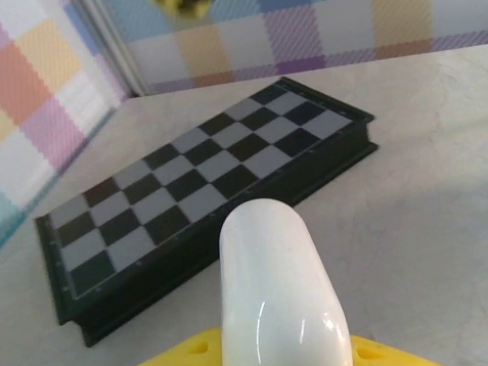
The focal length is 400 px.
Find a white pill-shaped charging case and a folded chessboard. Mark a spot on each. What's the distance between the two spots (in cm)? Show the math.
White pill-shaped charging case: at (281, 318), depth ≈ 6.1 cm
Folded chessboard: at (201, 200), depth ≈ 40.0 cm
Offset across the image ≈ 8.7 cm
Depth offset = 40.0 - 6.1 = 33.9 cm
Straight-line distance = sqrt(offset across the image^2 + depth offset^2) = sqrt(8.7^2 + 33.9^2) = 35.0 cm
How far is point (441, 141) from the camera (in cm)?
43.4
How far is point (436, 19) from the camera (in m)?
0.616
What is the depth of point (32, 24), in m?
0.607
